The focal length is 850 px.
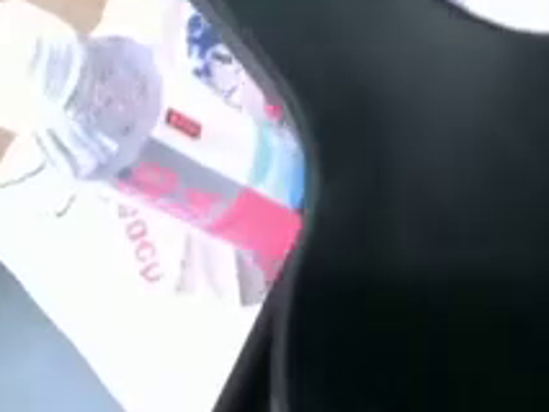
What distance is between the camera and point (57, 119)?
0.293 meters

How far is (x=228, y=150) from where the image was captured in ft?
1.078

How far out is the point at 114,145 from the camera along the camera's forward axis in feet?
0.992

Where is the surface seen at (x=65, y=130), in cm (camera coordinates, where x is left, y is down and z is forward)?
(6.8, -2.4, 29.7)

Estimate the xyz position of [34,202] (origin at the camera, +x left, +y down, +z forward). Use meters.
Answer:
(0.116, 0.000, 0.436)

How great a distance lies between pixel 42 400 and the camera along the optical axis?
174.9cm

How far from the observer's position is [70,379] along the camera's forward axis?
67.41 inches

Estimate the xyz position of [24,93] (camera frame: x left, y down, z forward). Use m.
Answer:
(0.078, -0.034, 0.286)

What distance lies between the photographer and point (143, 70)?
0.305 meters

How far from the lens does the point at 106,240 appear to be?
1.487 ft

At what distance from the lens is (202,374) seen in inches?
14.17

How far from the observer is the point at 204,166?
323 millimetres
